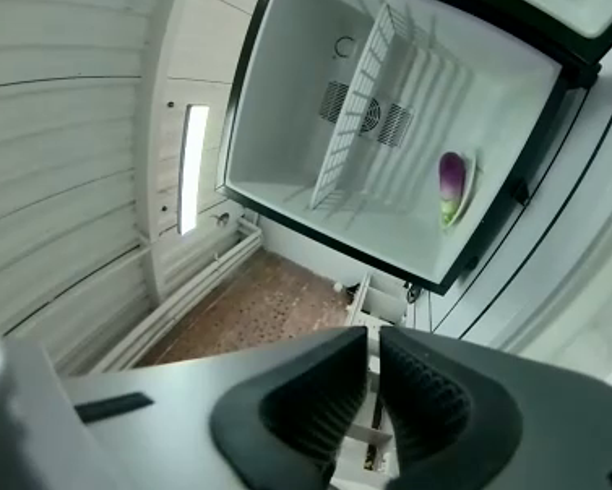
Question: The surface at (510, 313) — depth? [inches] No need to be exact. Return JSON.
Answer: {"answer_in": 9}

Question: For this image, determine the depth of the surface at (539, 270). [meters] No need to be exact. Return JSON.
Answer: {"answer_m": 0.20}

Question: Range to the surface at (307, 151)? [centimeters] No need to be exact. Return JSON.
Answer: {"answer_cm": 57}

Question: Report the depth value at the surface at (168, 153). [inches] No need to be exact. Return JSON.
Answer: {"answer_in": 87}

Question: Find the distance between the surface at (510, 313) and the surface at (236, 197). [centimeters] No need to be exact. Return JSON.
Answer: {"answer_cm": 47}

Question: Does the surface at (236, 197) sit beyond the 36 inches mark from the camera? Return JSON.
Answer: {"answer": false}

